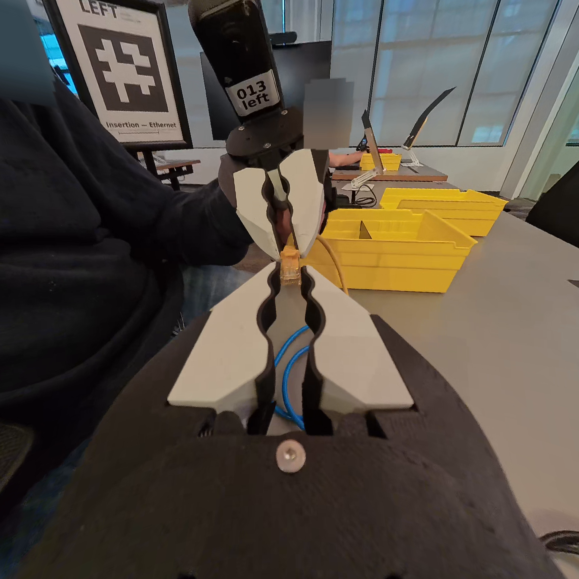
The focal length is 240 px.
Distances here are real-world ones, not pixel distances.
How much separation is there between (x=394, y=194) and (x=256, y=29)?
32.86 inches

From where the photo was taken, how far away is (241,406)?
68 millimetres

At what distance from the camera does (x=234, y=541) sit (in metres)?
0.039

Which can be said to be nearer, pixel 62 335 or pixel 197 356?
pixel 197 356

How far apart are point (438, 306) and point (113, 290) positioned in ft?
1.583

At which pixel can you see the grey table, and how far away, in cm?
(469, 344), 33.6 cm

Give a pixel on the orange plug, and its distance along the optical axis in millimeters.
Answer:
(290, 269), 149 millimeters

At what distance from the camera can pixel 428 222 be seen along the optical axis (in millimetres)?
534

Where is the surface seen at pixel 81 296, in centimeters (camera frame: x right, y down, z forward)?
(-22.4, 0.7, 26.2)

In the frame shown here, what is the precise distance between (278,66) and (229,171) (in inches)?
150.76

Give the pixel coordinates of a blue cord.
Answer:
[285, 383]

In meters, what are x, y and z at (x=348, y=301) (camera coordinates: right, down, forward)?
(0.024, 0.005, 0.101)

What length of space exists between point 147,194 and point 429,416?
1.478ft

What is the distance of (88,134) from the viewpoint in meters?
0.321

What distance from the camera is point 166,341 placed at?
0.346 metres

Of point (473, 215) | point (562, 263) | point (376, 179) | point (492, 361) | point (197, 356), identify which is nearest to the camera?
point (197, 356)

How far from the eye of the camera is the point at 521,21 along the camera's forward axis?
133.15 inches

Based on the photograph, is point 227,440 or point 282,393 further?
point 282,393

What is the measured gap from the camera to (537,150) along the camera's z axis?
373.8cm

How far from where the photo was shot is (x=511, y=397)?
0.877 ft
